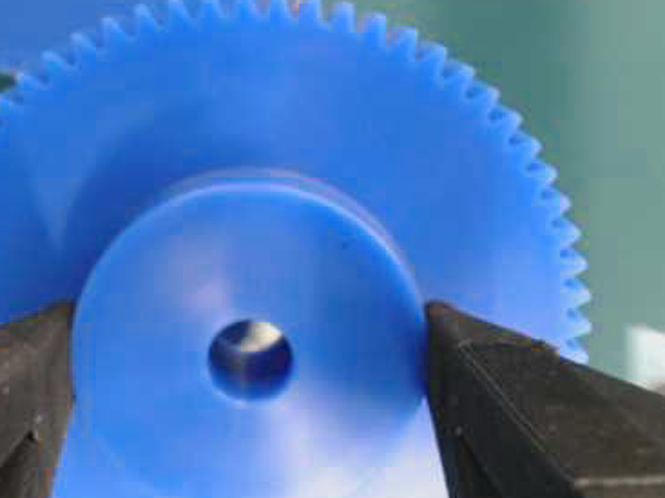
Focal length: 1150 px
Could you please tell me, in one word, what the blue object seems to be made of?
Plastic

Give me the depth of the spot @ (265, 131). Report lengths in inches. Just the number.
6.4

Given pixel (566, 442) and pixel (330, 352), return the one closer to the camera.
pixel (566, 442)

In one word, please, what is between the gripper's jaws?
Gear

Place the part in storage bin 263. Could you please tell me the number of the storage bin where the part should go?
The part should go in storage bin 263.

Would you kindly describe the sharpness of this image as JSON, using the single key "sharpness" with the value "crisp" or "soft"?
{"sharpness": "soft"}

